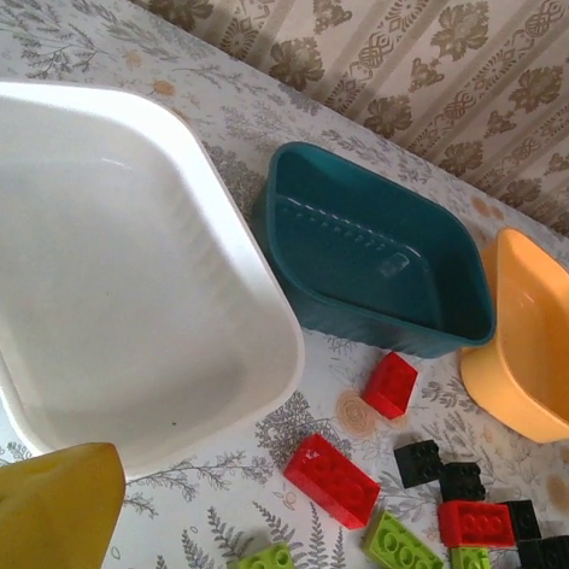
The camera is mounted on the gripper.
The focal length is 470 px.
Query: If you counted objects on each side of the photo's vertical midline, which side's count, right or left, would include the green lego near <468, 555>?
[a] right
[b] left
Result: a
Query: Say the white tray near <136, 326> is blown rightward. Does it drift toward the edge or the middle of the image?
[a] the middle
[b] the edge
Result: a
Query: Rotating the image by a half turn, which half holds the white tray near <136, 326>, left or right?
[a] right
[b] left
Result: a
